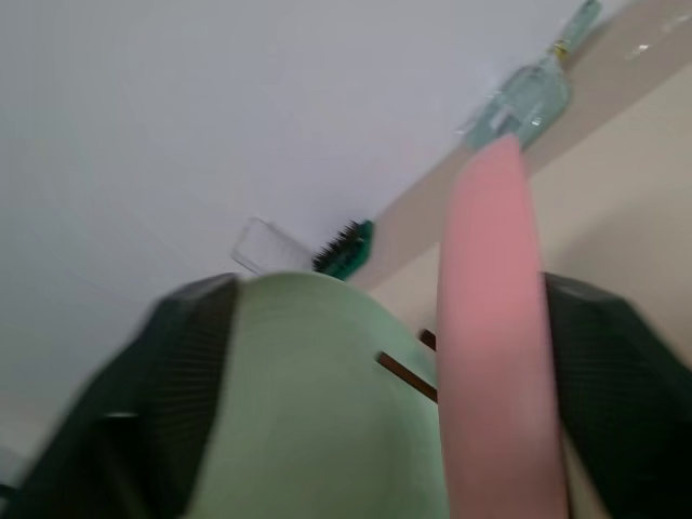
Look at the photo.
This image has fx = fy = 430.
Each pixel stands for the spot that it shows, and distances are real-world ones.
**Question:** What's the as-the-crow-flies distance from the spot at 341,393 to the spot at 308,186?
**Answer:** 0.548 m

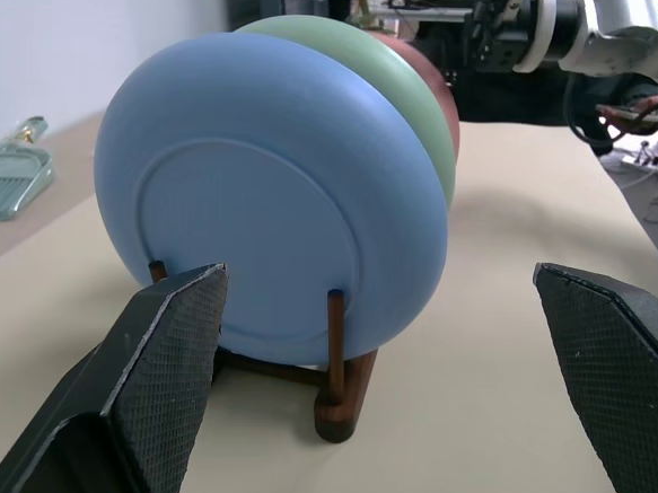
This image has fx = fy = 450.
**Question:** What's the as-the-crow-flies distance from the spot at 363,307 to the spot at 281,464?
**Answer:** 0.094 m

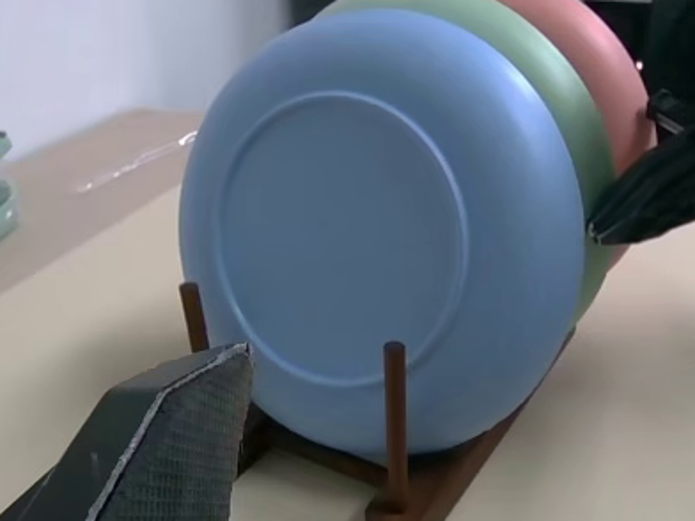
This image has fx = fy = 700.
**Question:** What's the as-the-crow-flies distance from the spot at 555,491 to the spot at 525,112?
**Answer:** 0.160 m

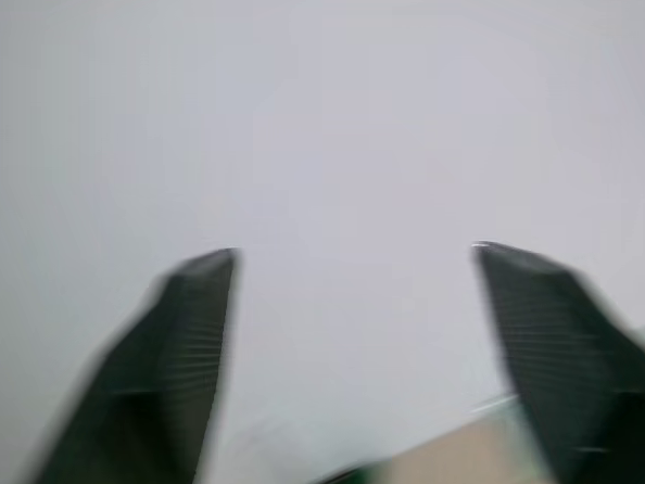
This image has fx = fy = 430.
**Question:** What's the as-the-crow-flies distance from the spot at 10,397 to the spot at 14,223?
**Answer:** 0.370 m

